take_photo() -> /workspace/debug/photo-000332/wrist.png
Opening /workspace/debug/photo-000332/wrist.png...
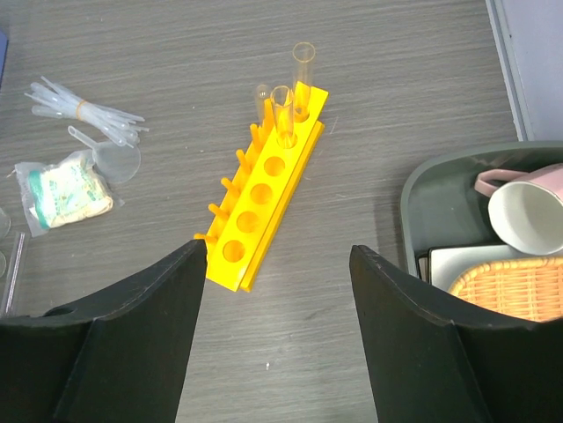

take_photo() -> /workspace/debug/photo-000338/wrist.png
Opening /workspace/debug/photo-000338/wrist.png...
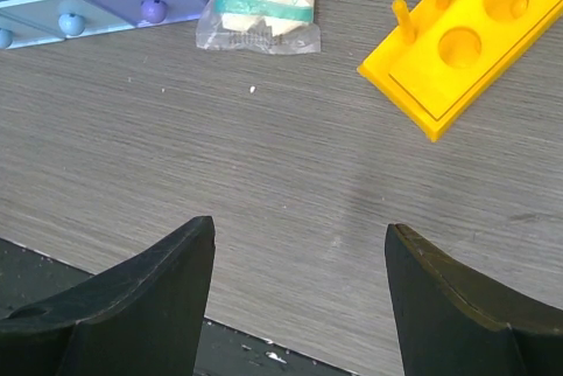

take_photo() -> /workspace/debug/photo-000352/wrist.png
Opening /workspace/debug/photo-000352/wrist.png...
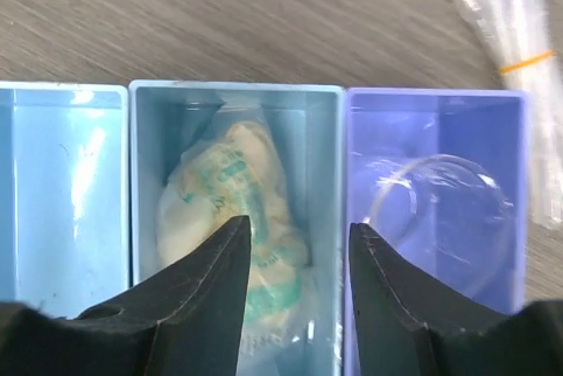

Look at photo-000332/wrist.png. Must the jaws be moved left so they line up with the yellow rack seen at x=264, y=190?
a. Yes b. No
a
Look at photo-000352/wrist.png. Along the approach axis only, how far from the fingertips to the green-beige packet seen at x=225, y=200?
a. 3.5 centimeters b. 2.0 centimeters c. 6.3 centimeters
a
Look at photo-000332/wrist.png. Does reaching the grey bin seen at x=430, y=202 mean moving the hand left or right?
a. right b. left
a
